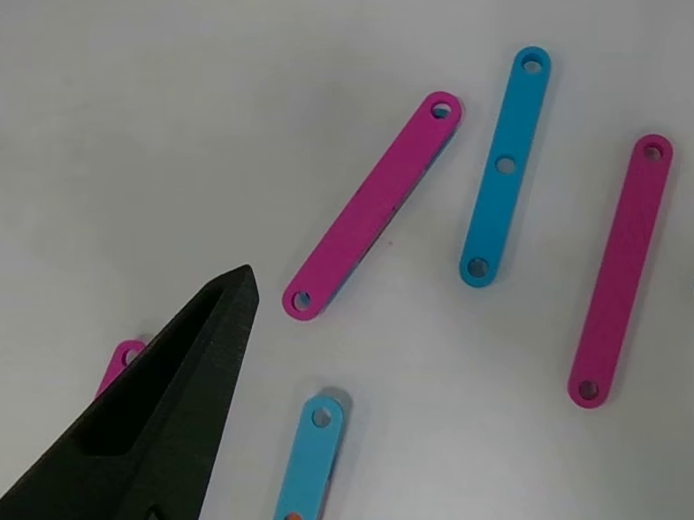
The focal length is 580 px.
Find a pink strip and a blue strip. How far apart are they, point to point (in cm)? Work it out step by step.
Pink strip: pixel (651, 160), depth ≈ 26.8 cm
Blue strip: pixel (513, 138), depth ≈ 27.1 cm
Offset across the image ≈ 6.5 cm
Depth offset = 27.1 − 26.8 = 0.3 cm
Straight-line distance = √(offset across the image² + depth offset²) = √(6.5² + 0.3²) = 6.5 cm
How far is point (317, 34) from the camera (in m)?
0.298
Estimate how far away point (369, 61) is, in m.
0.293
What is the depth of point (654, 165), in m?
0.261
